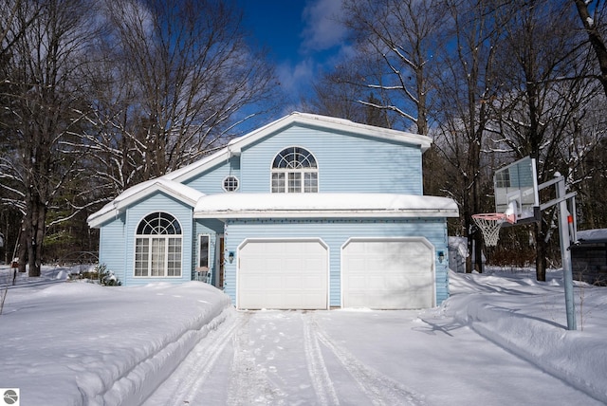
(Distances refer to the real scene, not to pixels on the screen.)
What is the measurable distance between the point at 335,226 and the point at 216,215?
3400mm

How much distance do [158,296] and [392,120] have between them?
761 inches

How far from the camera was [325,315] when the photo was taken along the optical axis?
1034 cm

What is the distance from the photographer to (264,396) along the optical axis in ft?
14.9

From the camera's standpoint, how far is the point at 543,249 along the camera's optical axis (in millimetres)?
16094

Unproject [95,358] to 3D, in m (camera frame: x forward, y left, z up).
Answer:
(3.87, 2.00, -1.49)

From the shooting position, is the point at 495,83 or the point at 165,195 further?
the point at 495,83

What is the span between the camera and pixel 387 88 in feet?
70.7

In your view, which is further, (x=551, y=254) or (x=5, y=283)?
(x=551, y=254)

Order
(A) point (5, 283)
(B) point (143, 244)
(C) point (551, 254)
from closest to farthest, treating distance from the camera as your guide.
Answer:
(B) point (143, 244) → (A) point (5, 283) → (C) point (551, 254)

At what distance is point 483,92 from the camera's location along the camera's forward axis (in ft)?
63.2

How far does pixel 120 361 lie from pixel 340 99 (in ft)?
79.6

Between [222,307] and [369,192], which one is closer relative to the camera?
[222,307]

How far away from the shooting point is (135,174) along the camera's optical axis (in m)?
22.4

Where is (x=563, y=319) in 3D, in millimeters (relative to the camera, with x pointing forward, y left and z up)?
(6422, -4150, -1852)

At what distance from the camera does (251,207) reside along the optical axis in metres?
11.5

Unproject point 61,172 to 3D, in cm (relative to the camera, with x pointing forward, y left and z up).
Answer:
(2353, 1415, 180)

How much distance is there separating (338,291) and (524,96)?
35.4 feet

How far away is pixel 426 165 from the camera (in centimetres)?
2480

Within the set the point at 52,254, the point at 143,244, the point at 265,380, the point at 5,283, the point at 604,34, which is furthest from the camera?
the point at 52,254

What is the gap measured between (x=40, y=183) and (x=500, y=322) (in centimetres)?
2037

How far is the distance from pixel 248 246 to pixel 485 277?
438 inches

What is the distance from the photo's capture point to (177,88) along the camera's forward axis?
2094 cm
